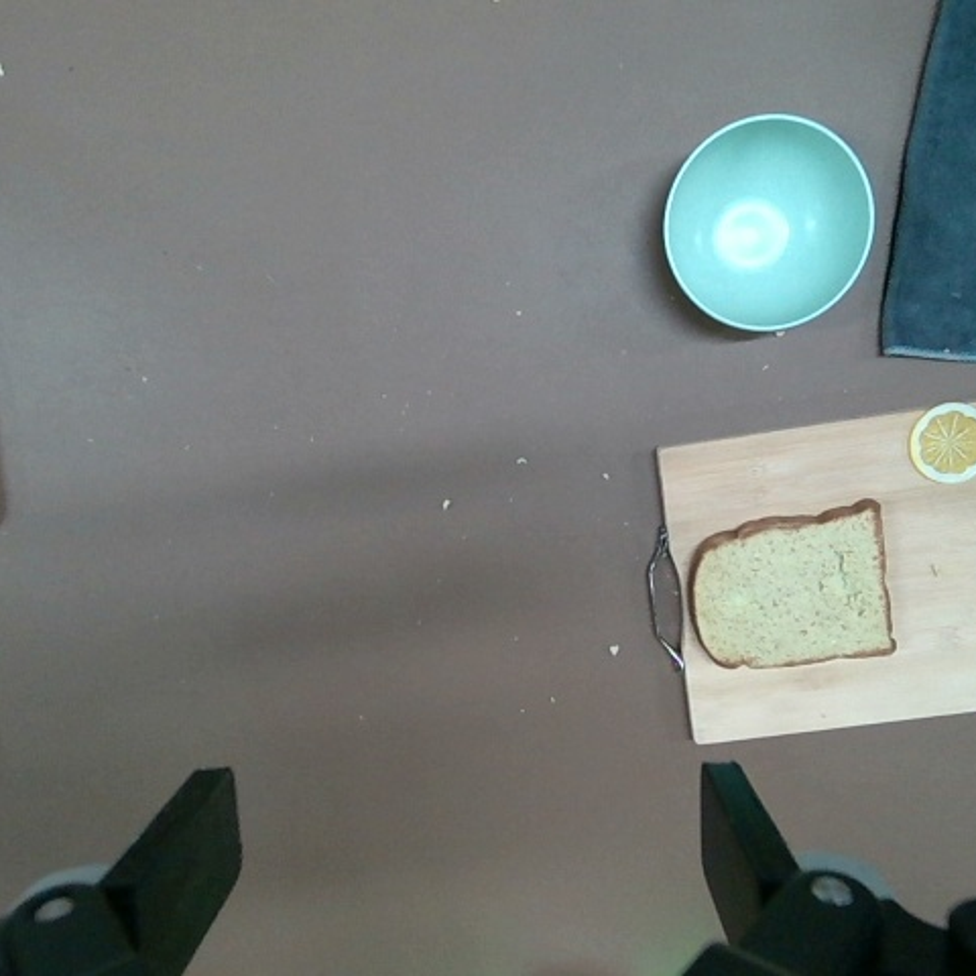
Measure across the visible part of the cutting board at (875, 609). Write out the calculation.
Real span ≈ 23.2 cm
Endpoints: (852, 422), (889, 721)
Apparent span = √((889 − 852)² + (721 − 422)²) = 301 px
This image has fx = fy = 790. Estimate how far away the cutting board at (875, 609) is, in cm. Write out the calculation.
Depth = focal length × real span ÷ apparent span = 790 × 23.2 ÷ 301 = 60.9 cm
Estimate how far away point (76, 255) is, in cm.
57.7
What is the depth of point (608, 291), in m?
0.560
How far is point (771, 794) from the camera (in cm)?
62.1
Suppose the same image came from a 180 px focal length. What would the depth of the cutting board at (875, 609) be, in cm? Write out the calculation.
Depth = focal length × real span ÷ apparent span = 180 × 23.2 ÷ 301 = 13.9 cm
